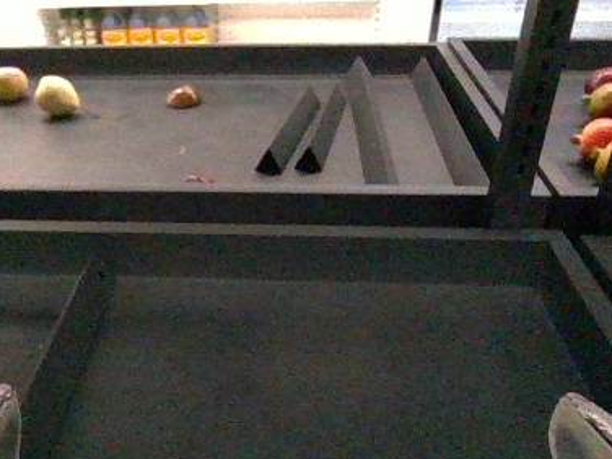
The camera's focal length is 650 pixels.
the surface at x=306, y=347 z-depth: 73.8 centimetres
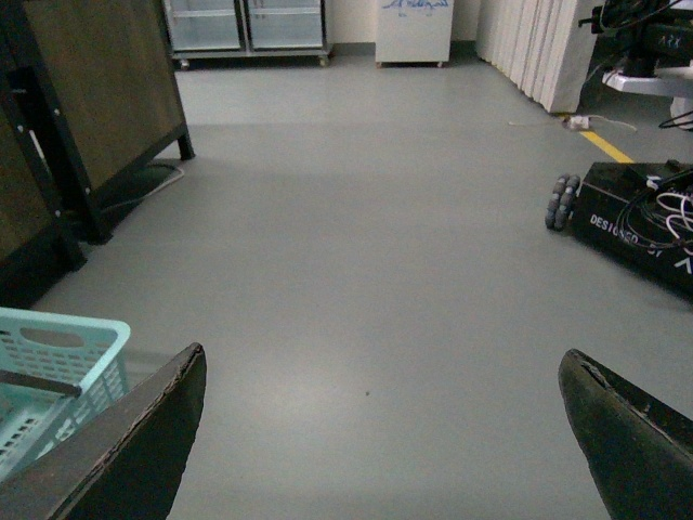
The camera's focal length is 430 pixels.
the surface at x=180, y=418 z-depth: 8.5 centimetres
